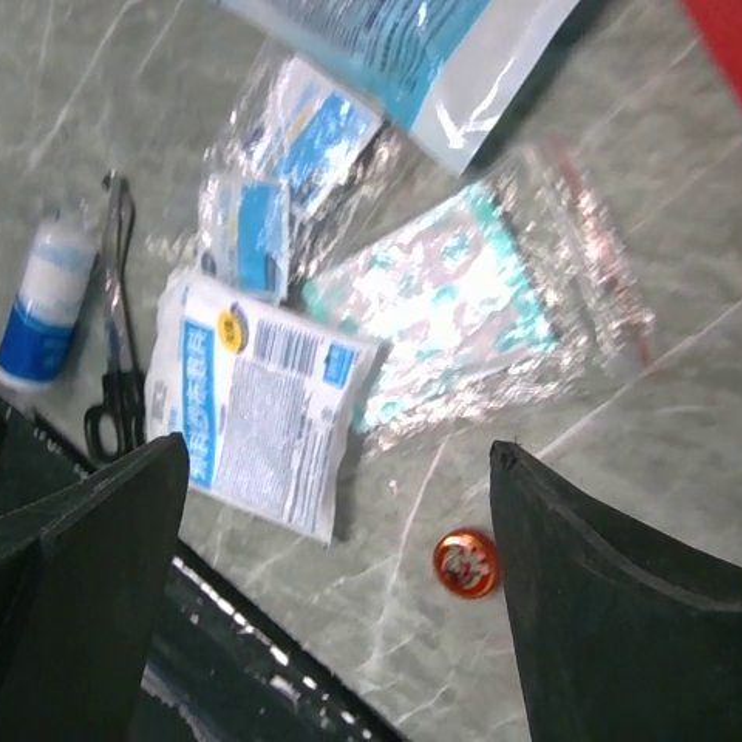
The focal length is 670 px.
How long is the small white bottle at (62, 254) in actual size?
roughly 9.5 cm

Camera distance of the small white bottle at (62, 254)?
roughly 32.2 cm

